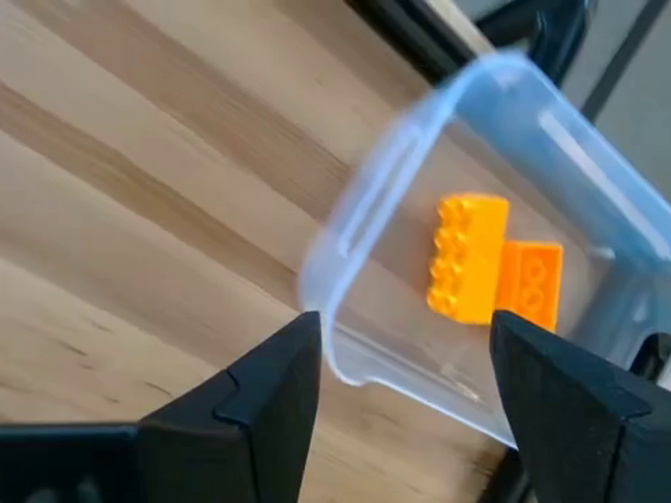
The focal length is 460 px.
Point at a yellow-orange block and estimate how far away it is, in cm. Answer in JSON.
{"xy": [464, 270], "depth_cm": 22.8}
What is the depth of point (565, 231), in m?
0.291
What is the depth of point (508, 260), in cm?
25.6
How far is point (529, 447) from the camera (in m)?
0.087
